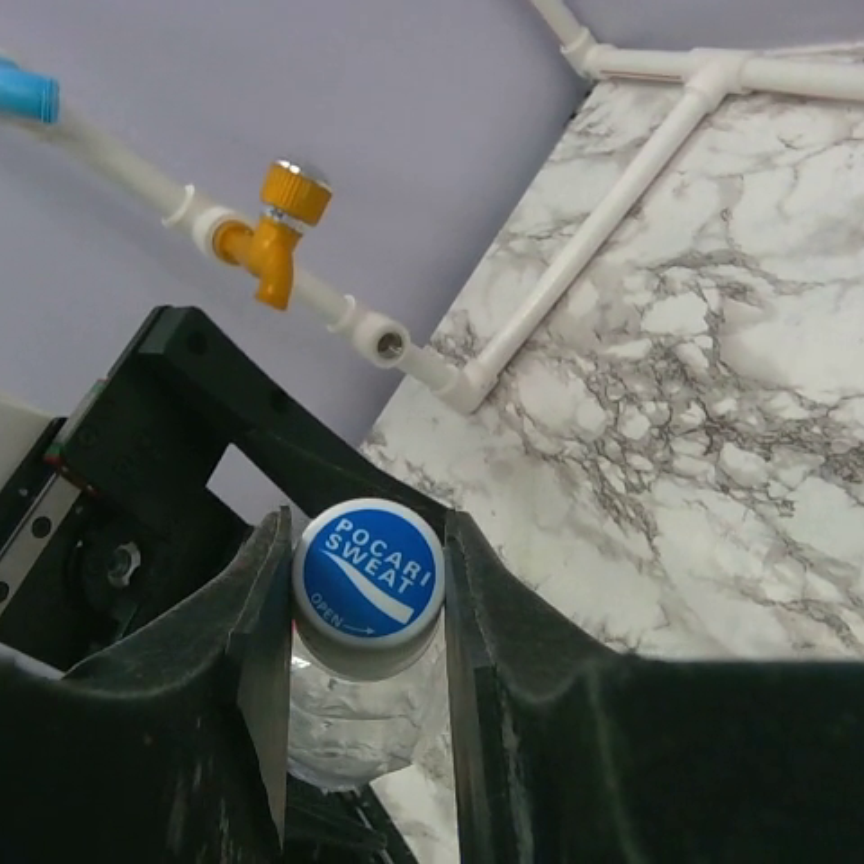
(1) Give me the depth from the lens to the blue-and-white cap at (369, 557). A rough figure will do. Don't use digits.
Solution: One hundred twenty-one millimetres.
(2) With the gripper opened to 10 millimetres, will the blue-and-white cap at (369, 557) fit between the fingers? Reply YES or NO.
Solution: NO.
